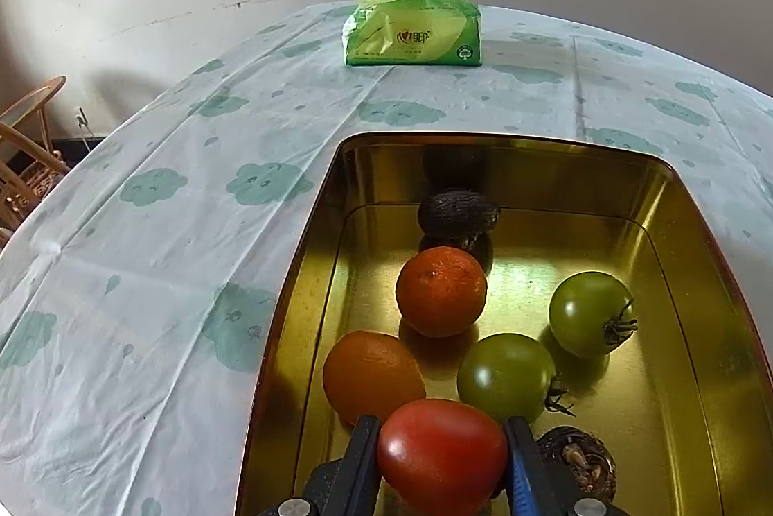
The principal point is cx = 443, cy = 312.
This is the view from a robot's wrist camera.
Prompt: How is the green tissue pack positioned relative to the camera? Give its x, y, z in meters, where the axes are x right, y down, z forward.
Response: (-0.022, -0.280, 0.336)

